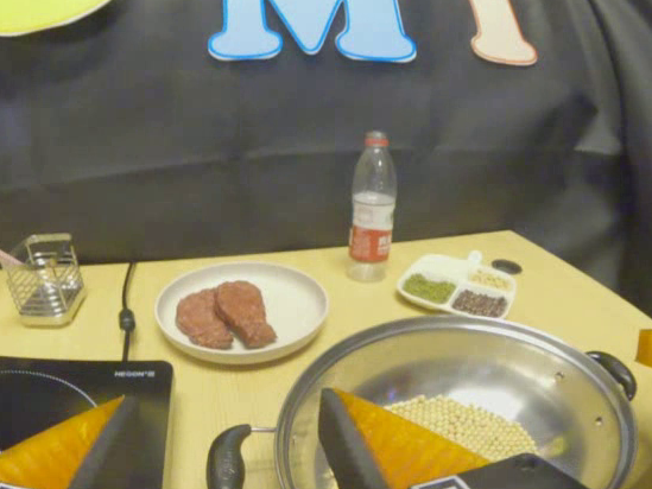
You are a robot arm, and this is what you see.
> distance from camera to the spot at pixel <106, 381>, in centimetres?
Close to 24.4 cm.
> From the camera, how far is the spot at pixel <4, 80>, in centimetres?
The depth is 37.8 cm.
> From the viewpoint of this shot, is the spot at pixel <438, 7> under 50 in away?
yep
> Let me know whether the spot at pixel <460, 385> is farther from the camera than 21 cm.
yep
